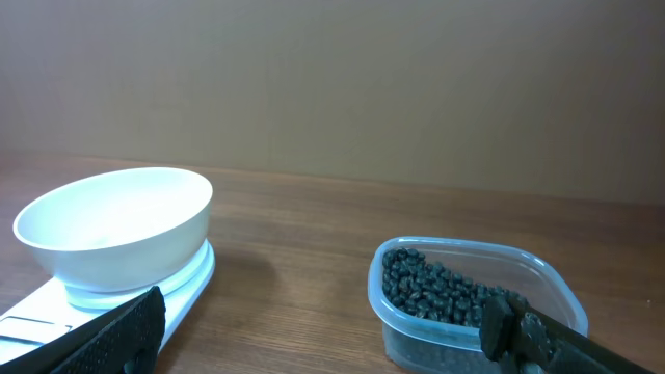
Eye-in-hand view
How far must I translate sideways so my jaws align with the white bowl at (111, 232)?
Left 0.248 m.
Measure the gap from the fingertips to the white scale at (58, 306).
Around 0.335 m.
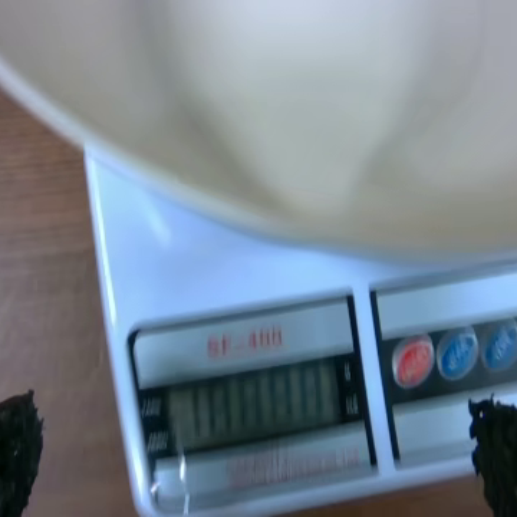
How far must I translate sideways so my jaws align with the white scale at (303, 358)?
Right 0.012 m.
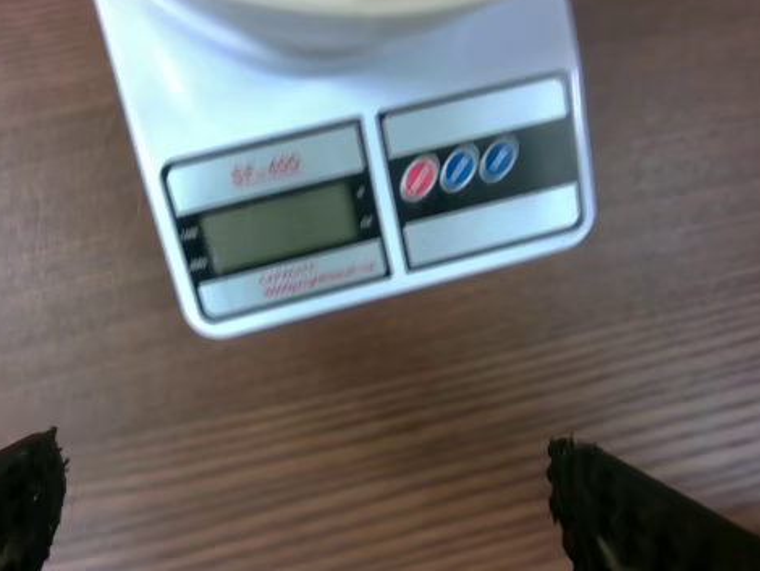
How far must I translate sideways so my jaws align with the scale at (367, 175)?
Right 0.017 m.
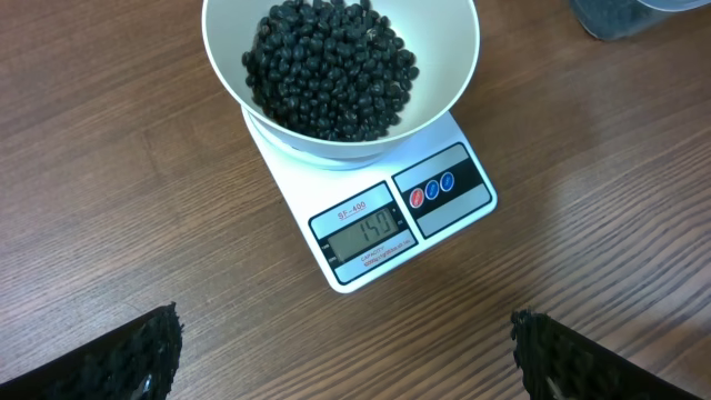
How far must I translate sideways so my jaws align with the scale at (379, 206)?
Right 0.018 m.
